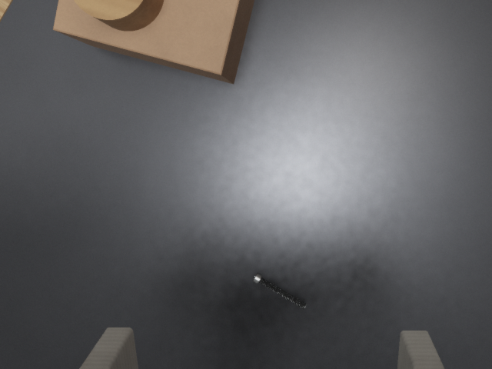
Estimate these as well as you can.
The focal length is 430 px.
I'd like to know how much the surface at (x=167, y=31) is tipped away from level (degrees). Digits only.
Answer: 0
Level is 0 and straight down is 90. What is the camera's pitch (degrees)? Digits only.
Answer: 80
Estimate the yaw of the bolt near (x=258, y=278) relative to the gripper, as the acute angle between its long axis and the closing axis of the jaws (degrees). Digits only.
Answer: 31
